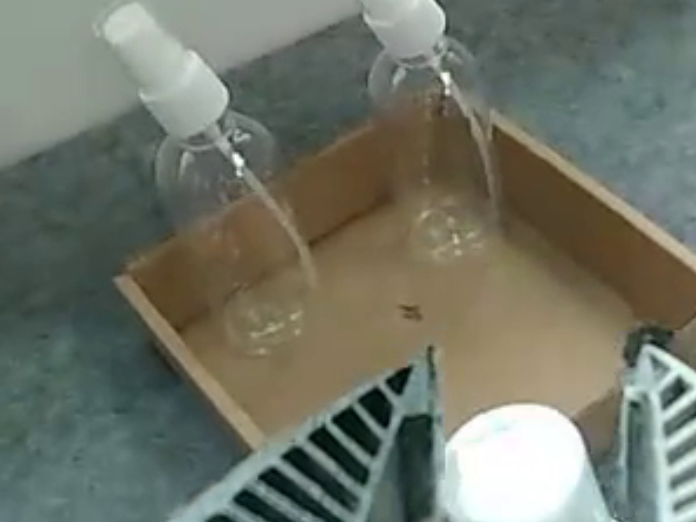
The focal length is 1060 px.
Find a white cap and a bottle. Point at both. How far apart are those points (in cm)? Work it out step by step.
White cap: at (183, 90), depth ≈ 31.6 cm
Bottle: at (219, 158), depth ≈ 34.1 cm
Gap across the image ≈ 1.9 cm
Depth gap = 34.1 - 31.6 = 2.5 cm
Straight-line distance = √(gap across the image² + depth gap²) = √(1.9² + 2.5²) = 3.1 cm
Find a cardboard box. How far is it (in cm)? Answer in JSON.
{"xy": [533, 328], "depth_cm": 39.7}
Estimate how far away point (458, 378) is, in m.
0.39
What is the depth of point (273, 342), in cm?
40.2
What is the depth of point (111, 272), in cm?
43.3
